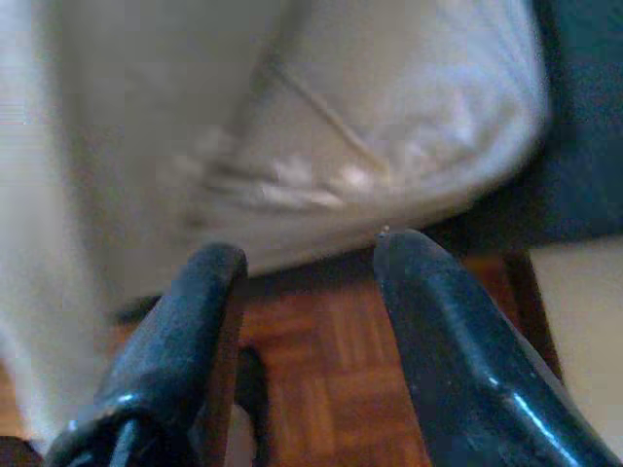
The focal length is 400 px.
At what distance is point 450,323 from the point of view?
0.206 feet

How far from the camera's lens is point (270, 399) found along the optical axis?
26.31 inches

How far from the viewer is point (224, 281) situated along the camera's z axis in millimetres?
74

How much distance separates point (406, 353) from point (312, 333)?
0.61m

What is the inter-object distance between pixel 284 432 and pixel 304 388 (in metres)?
0.08

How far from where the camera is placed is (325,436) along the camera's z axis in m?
0.67

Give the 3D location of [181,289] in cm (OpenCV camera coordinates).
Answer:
(-2.3, 1.1, 7.0)

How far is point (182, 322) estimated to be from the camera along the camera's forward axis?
0.06 metres

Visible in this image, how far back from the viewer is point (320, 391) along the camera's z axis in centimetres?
67.1

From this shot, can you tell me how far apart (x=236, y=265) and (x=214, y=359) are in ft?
0.08

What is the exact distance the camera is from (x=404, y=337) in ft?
0.27

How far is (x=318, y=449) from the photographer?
0.67 meters

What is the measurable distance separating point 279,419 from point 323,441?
0.09 m

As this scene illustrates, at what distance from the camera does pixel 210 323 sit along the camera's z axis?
0.06 metres

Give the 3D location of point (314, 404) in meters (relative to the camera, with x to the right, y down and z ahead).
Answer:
(0.008, 0.299, 0.666)

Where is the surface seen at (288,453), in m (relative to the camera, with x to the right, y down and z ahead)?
(-0.037, 0.384, 0.665)
